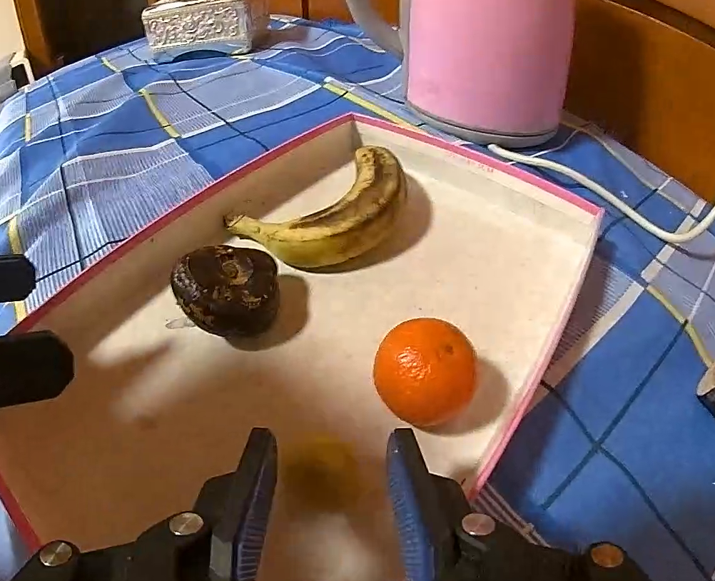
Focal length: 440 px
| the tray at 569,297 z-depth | 18.2 centimeters |
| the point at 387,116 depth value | 35.8 centimeters |
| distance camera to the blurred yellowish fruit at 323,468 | 14.5 centimeters |
